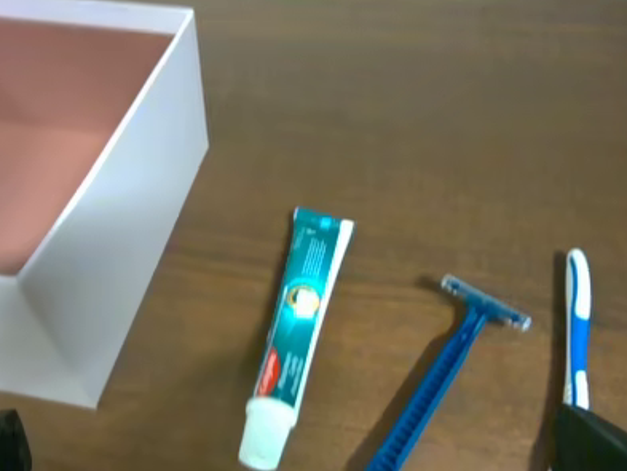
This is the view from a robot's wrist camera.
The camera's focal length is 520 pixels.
The camera is separated from point (305, 372) by 22.2cm.
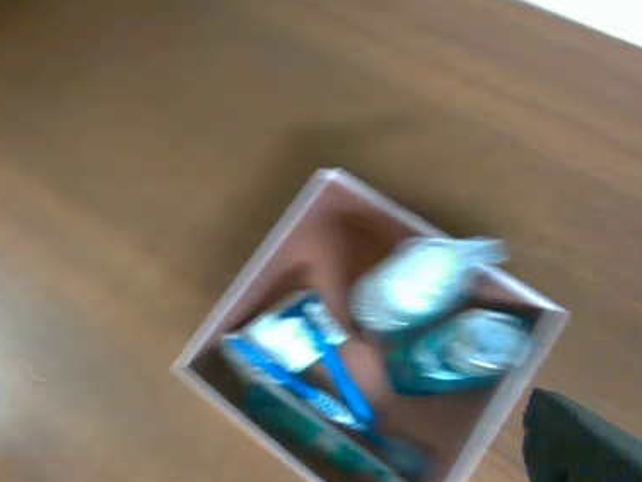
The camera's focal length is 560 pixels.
The camera is separated from point (31, 373) by 47.4cm.
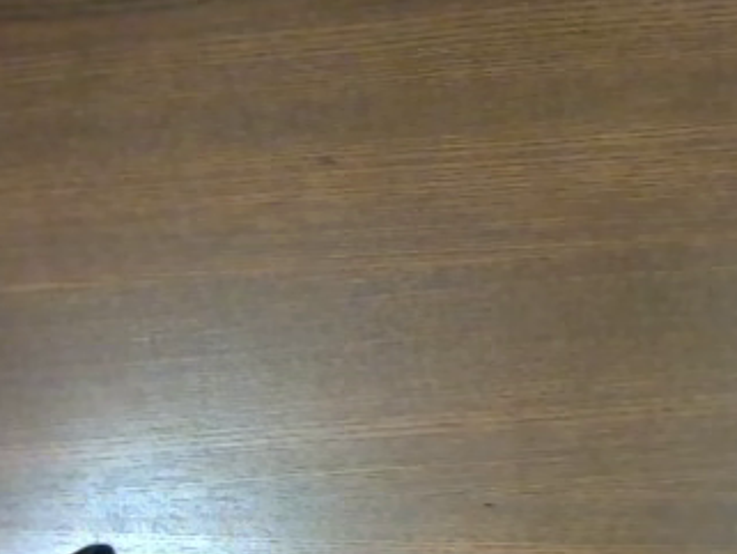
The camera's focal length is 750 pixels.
The camera is separated from point (650, 129) by 27.4cm.
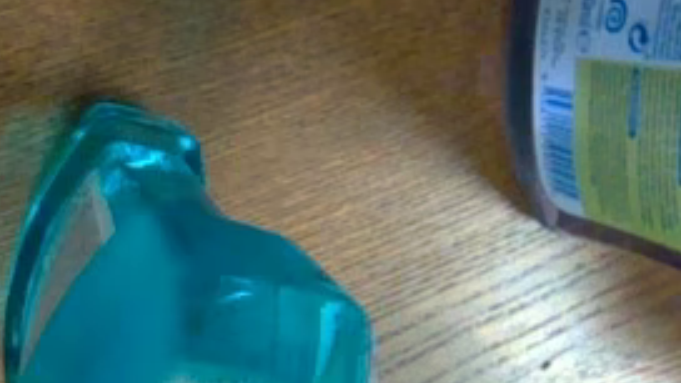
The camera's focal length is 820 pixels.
The camera is separated from point (582, 261) by 24.3cm.
